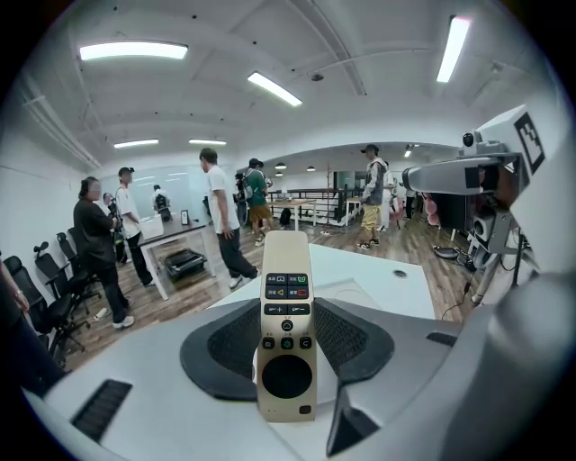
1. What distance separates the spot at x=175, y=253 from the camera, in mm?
Approximately 2079 mm.
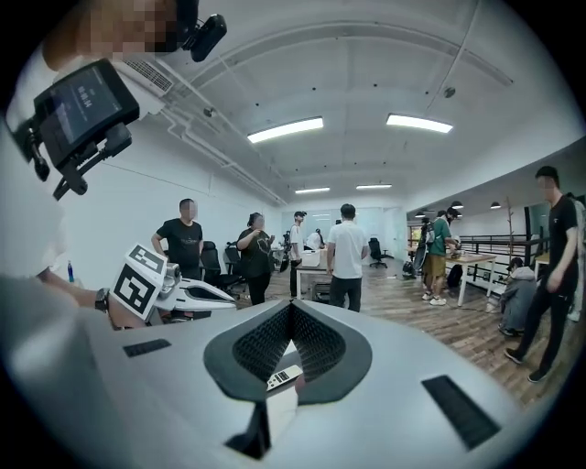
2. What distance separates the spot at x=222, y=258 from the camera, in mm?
Approximately 3092 mm.
